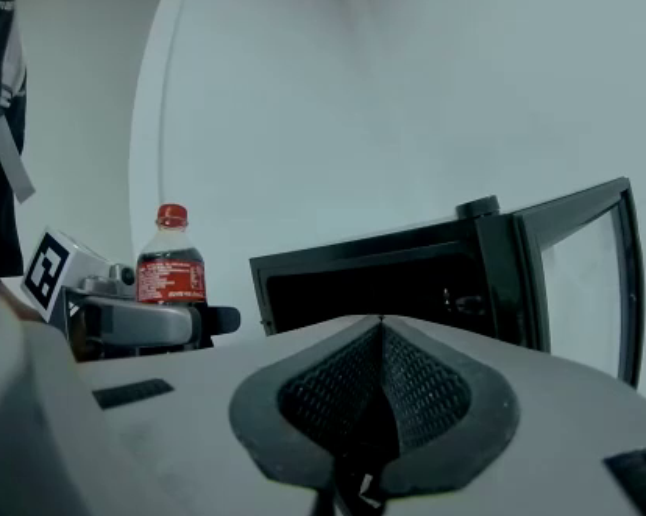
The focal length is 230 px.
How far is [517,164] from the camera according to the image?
565mm

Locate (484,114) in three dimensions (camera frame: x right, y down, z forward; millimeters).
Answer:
(563, -501, 602)

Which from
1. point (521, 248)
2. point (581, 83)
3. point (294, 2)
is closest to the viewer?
point (521, 248)

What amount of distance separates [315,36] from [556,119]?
1.166 metres

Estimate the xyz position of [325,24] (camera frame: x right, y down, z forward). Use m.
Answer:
(-0.064, -1.240, 0.903)

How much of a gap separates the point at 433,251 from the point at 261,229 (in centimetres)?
68.5

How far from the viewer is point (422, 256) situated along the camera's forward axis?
24.5 cm

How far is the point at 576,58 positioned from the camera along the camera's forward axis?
0.870ft

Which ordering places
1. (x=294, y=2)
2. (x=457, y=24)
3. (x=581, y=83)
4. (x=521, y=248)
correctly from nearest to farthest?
(x=521, y=248) → (x=581, y=83) → (x=457, y=24) → (x=294, y=2)

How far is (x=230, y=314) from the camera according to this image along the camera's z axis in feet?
0.828

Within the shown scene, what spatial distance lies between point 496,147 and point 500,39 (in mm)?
417

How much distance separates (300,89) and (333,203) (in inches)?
20.72

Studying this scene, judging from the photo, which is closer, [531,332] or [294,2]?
[531,332]

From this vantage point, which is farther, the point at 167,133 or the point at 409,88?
the point at 409,88

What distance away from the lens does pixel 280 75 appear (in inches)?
32.69

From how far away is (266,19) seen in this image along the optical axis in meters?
0.784

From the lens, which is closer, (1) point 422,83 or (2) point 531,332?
(2) point 531,332

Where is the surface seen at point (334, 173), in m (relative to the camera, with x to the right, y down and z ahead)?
(0.040, -0.345, 0.934)

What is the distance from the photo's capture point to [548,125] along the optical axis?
0.433 m

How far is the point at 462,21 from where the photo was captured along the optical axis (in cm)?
51.7

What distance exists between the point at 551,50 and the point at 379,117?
782mm

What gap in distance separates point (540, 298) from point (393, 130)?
40.25 inches

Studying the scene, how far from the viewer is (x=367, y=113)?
0.999 meters
